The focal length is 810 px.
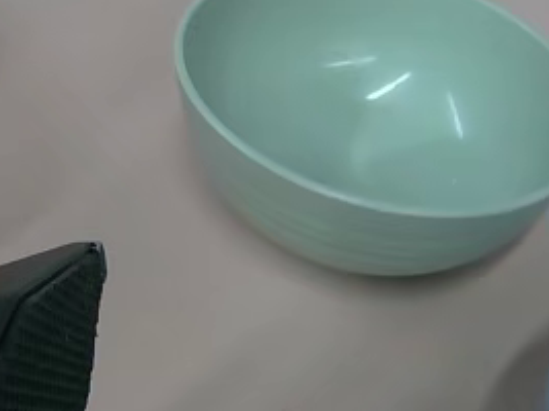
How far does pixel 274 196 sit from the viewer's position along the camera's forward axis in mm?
209

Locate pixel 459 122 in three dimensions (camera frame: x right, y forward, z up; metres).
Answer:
(0.067, 0.294, 0.030)

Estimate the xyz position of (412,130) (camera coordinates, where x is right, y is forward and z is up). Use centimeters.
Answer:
(5.0, 29.4, 2.7)

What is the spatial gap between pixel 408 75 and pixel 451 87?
0.054ft

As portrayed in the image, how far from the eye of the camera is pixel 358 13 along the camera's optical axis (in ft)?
0.979

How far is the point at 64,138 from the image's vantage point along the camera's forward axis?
0.294m

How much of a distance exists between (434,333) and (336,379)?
41 mm

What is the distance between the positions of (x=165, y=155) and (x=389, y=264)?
11.4 cm

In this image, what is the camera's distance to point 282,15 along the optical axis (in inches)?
11.29

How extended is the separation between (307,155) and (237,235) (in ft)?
0.120

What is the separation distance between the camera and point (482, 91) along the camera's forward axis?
294 mm

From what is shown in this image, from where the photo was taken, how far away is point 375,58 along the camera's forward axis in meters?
0.302

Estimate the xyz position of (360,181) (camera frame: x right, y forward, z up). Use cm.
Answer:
(2.9, 27.6, 0.8)

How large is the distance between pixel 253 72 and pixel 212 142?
2.61 inches

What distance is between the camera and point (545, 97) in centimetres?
27.7

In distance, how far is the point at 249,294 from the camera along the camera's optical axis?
0.259 metres

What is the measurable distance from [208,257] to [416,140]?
3.40 inches

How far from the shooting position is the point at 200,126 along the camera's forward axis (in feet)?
0.728
